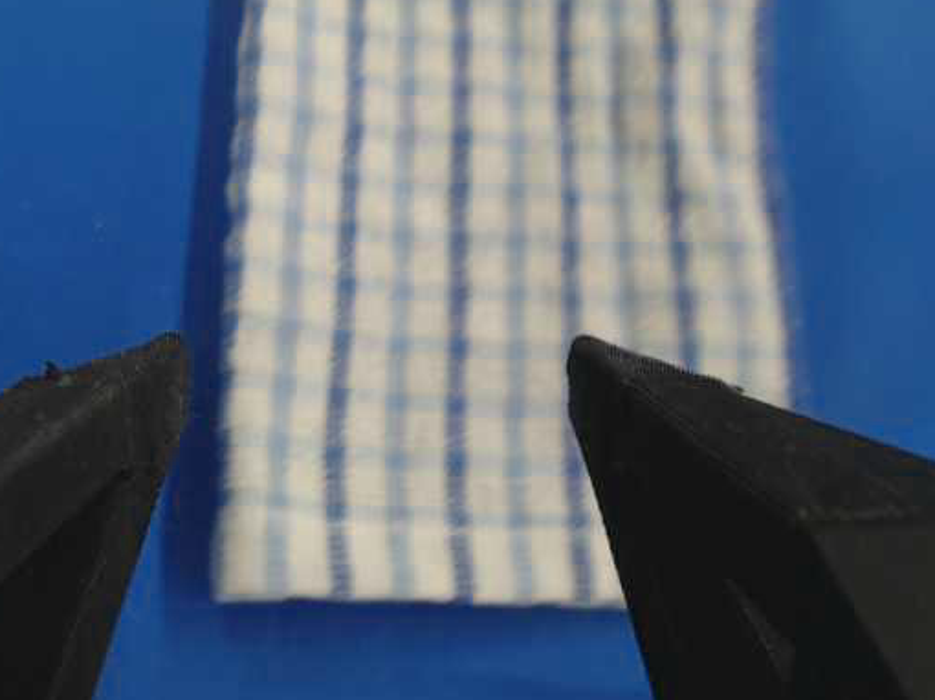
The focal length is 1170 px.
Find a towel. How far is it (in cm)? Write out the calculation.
Pixel: (497, 156)
Endpoints: (227, 241), (776, 250)
Apparent size = sqrt((776 - 227)^2 + (250 - 241)^2) = 549 px
Real size ≈ 13.7 cm
Distance = focal length * real size / apparent size = 1170 * 13.7 / 549 = 29.2 cm
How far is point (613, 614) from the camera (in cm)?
26.3
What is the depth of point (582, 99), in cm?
29.8
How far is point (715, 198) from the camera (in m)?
0.295
